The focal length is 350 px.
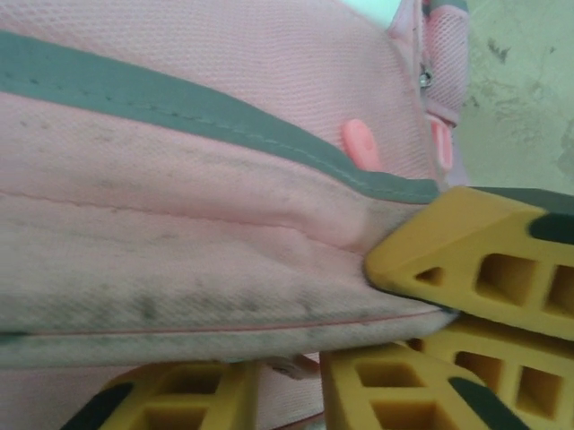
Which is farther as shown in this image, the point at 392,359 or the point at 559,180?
the point at 559,180

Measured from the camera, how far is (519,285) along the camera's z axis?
0.074m

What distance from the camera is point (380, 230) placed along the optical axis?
0.098 meters

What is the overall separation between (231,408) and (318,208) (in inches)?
1.85

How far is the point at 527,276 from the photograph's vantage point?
72 mm

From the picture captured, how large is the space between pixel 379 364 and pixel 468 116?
0.304 meters

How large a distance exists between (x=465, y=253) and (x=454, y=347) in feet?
0.075

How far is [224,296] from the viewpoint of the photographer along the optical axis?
0.060 meters

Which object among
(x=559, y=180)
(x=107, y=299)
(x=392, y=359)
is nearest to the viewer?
(x=107, y=299)

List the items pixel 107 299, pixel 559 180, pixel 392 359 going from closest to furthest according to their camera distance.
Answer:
pixel 107 299 → pixel 392 359 → pixel 559 180

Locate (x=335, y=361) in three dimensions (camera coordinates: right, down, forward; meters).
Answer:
(0.011, 0.030, 0.071)

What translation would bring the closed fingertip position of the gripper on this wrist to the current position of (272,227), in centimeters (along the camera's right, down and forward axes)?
(-0.3, -3.1, -1.1)

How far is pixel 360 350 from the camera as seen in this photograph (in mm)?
74

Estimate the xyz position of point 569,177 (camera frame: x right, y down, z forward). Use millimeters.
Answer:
(307, -37, 370)

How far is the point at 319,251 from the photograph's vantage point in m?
0.086

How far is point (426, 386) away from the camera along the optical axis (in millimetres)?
62

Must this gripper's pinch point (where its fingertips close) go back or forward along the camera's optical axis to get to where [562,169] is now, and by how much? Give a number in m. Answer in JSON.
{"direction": "forward", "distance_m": 0.273}

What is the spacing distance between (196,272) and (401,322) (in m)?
0.044

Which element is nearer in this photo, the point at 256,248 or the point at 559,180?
the point at 256,248

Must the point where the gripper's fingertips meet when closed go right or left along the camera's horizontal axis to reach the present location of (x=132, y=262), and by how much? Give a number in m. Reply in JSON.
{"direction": "left", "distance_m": 0.026}

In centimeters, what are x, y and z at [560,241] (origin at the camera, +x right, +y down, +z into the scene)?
(5.4, 0.6, 6.8)

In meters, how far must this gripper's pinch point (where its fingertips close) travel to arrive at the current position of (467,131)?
0.290

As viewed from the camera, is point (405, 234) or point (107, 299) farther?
point (405, 234)

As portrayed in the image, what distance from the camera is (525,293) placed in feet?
0.237

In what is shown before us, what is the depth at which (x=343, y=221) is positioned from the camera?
90mm

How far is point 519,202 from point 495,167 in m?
0.289

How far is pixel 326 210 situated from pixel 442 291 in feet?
0.106
